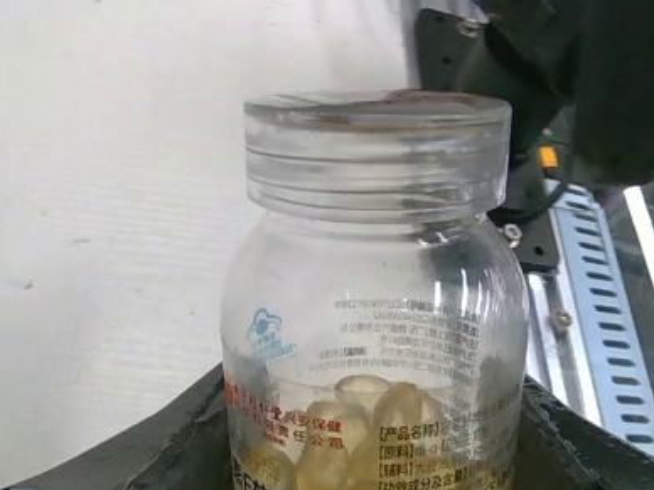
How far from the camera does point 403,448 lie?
9.0 cm

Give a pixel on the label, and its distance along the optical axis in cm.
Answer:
(341, 467), 9.1 cm

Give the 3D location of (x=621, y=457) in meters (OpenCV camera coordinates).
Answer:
(0.040, 0.029, 0.085)

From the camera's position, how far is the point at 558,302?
360mm

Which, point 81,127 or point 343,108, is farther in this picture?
point 81,127

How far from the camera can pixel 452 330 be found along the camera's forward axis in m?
0.091

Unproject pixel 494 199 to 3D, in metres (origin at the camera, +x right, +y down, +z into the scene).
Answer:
(0.025, -0.007, 0.096)

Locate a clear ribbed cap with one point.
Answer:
(380, 152)

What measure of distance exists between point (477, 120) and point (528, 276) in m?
0.295

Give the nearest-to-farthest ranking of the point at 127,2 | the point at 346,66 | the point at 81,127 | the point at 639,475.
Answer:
the point at 639,475
the point at 81,127
the point at 127,2
the point at 346,66

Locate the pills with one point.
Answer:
(359, 440)

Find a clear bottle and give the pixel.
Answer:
(371,393)

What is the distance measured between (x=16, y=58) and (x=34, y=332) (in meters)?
0.150

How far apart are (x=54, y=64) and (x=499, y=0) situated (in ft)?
0.720

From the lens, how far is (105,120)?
0.336 metres

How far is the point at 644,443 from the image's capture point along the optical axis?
32.4 centimetres

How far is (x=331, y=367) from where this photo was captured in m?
0.090

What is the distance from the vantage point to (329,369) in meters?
0.090

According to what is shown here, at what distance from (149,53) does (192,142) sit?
62mm

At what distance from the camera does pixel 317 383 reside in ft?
0.298

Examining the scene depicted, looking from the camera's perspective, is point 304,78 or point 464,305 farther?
point 304,78
